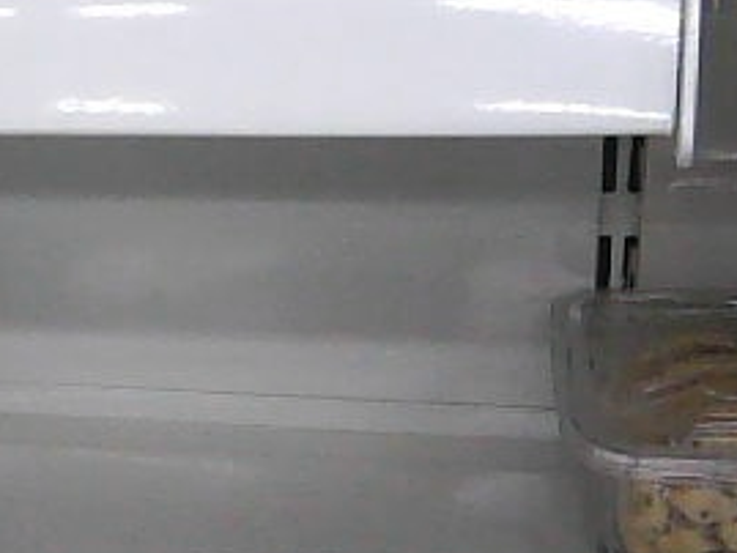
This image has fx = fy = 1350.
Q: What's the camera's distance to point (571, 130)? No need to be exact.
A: Looks like 0.25 metres.
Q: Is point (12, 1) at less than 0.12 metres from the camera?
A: No.
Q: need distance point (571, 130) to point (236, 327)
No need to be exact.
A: Best guess: 0.45 metres.
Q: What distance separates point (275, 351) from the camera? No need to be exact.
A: Its depth is about 0.69 metres.
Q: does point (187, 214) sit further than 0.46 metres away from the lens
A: Yes.
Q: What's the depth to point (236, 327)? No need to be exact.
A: The depth is 0.69 metres.
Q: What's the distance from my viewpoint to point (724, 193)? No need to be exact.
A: It's about 0.62 metres away.
